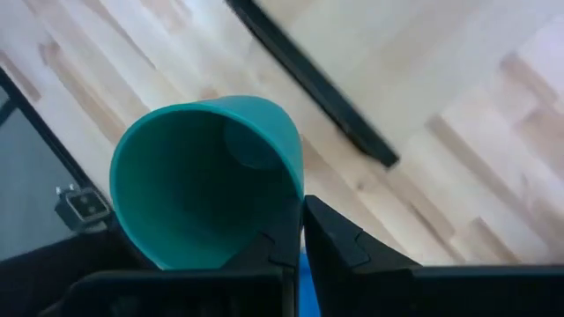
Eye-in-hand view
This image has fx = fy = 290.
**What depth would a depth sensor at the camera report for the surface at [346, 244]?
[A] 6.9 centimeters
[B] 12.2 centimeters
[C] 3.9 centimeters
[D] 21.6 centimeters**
[A]

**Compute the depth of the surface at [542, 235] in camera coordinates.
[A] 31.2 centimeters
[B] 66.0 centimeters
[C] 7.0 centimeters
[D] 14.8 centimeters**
[A]

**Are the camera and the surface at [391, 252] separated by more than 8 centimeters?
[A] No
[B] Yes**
[A]

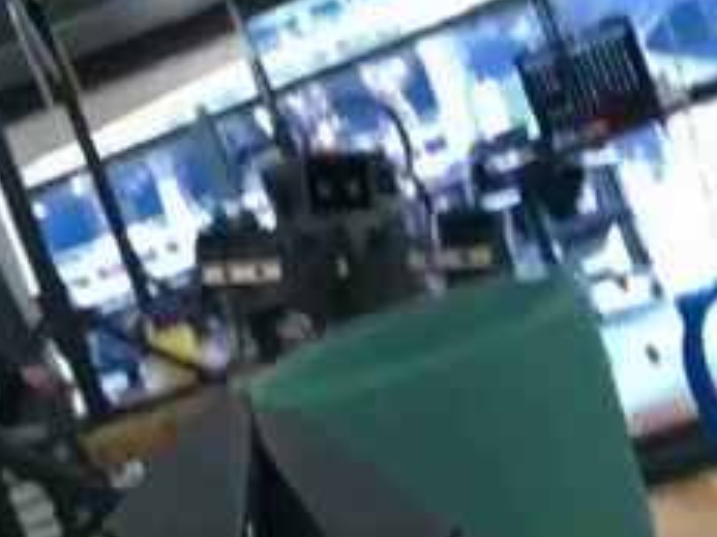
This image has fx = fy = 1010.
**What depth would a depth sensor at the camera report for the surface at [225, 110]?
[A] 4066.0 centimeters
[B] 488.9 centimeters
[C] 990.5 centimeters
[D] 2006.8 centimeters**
[B]

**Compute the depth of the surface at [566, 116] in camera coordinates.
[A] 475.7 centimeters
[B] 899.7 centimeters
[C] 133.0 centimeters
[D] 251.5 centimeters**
[A]

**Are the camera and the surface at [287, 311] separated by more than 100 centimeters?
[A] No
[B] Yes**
[A]

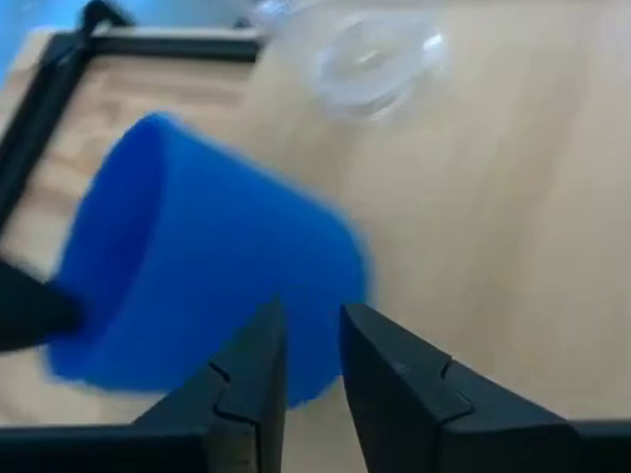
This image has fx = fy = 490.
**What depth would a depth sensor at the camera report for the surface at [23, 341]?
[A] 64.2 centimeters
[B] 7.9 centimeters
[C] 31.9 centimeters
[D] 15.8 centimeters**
[D]

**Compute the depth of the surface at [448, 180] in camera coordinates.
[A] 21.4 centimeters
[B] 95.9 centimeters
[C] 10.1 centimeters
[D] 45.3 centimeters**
[A]

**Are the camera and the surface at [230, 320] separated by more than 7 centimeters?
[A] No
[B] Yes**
[B]

